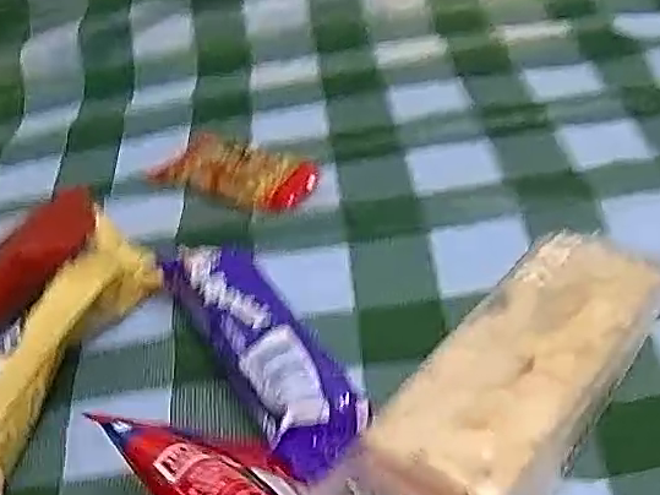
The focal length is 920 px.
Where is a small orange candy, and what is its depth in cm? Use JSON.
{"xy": [236, 173], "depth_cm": 34.5}
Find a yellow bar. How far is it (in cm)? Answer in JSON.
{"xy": [22, 387], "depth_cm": 25.5}
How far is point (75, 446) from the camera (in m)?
0.26
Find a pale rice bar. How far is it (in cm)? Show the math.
Location: (512, 412)
Edges: (427, 357), (582, 438)
Span in pixels = √((582 - 427)² + (438 - 357)²) = 175 px
Real span ≈ 4.3 cm
Depth = focal length × real span / span in pixels = 920 × 4.3 / 175 = 22.6 cm
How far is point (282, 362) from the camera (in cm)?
24.3
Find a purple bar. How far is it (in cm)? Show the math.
Location: (267, 363)
Edges: (224, 377), (307, 324)
Span in pixels = √((307 - 224)² + (377 - 324)²) = 98 px
Real span ≈ 2.7 cm
Depth = focal length × real span / span in pixels = 920 × 2.7 / 98 = 25.3 cm
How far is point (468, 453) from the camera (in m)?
0.20
